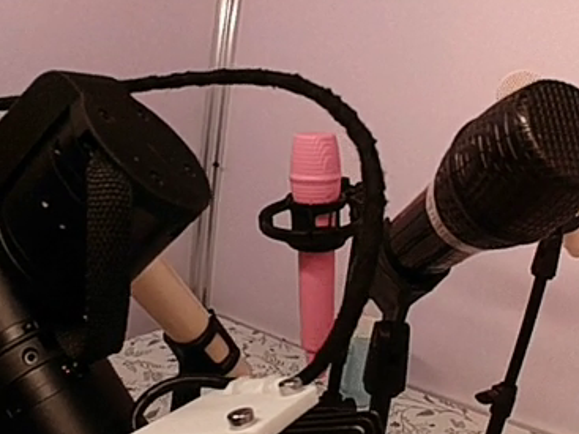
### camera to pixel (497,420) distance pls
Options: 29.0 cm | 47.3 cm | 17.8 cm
47.3 cm

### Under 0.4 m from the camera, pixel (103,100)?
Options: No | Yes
Yes

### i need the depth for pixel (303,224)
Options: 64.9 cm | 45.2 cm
45.2 cm

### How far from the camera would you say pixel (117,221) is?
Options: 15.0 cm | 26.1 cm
15.0 cm

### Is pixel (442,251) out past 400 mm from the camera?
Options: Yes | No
No

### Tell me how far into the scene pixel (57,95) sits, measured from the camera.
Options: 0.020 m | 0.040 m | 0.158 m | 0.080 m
0.158 m

